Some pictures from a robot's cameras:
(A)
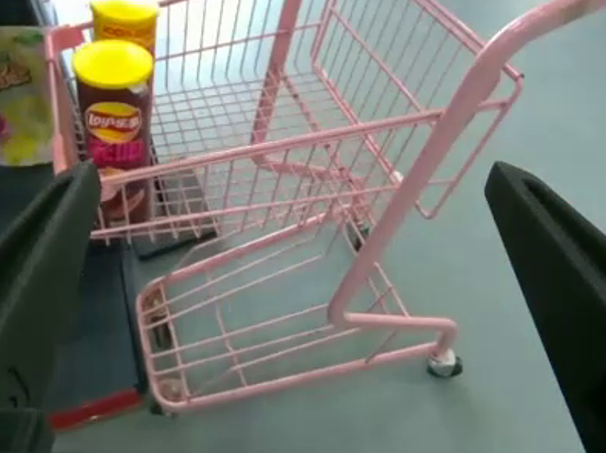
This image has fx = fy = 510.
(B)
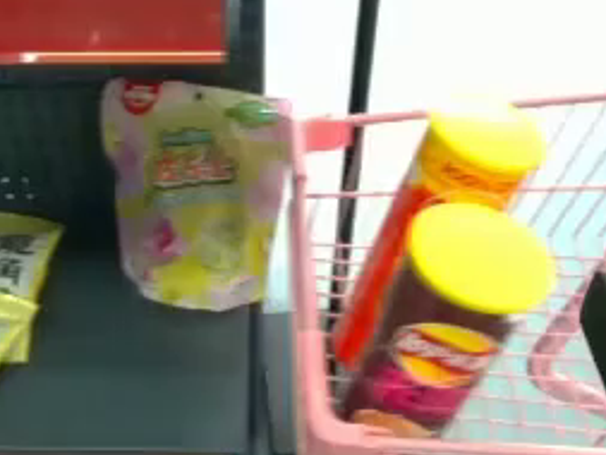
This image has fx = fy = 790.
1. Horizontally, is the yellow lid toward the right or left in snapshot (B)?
right
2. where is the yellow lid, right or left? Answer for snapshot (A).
left
